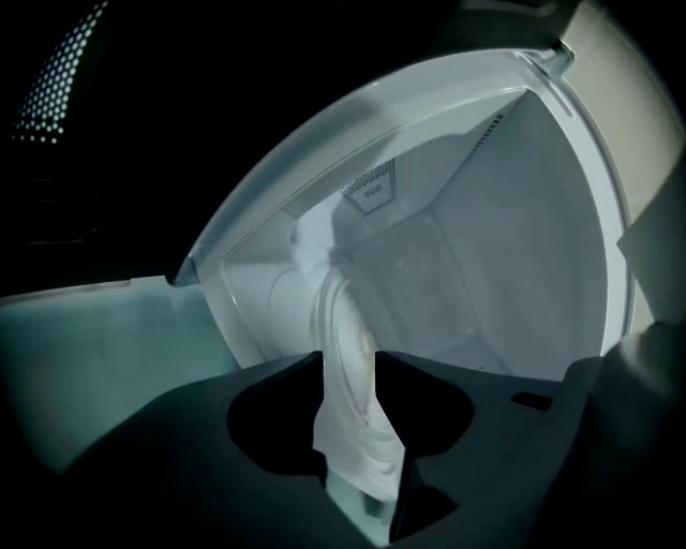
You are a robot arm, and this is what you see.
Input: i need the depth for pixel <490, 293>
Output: Close to 20.1 cm.
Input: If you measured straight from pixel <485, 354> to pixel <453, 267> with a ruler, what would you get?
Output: It comes to 17.2 cm.
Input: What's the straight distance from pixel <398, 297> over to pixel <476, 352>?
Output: Straight line: 18.7 cm.
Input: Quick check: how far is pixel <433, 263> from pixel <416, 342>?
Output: Somewhere around 16.2 cm.
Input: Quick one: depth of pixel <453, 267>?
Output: Roughly 26.8 cm from the viewpoint.
